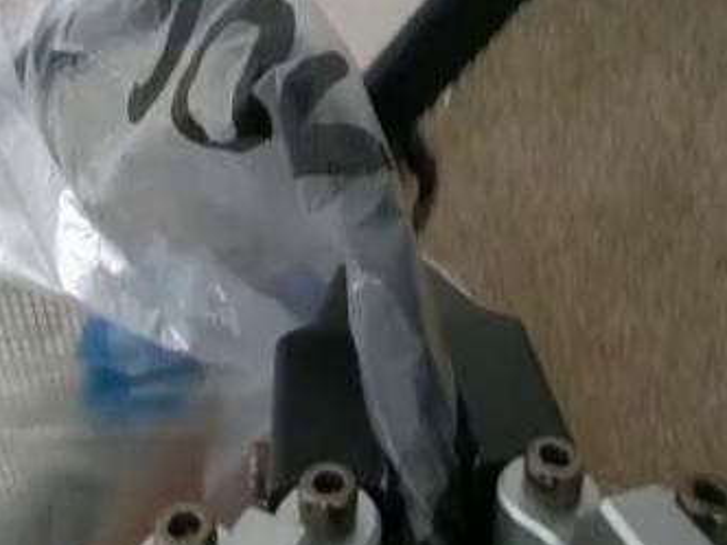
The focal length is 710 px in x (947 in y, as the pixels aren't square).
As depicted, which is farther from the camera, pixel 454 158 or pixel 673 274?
pixel 454 158

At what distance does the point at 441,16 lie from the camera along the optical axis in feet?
1.44

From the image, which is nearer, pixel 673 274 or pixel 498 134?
pixel 673 274

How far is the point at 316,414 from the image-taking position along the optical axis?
4.14 inches

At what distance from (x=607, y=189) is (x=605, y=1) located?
0.09 meters

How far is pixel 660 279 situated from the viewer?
0.36 metres

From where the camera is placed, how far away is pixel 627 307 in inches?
14.52

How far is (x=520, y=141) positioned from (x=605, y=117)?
0.05 metres

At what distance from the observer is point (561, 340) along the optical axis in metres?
0.39

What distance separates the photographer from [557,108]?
423mm

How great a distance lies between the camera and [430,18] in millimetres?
438

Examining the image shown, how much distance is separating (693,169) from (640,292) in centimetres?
5.3

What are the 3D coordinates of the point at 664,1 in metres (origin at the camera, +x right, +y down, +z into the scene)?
(0.162, -0.110, 0.402)

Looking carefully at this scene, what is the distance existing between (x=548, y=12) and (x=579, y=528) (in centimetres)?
39.0

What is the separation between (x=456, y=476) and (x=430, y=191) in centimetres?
36.4

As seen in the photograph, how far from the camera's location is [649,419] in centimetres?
34.8

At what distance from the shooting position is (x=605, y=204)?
0.39 meters

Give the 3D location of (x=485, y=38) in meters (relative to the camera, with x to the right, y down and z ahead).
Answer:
(0.075, -0.110, 0.455)

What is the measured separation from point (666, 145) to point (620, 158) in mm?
23

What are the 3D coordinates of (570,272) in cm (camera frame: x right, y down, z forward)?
(11.0, 0.0, 39.2)
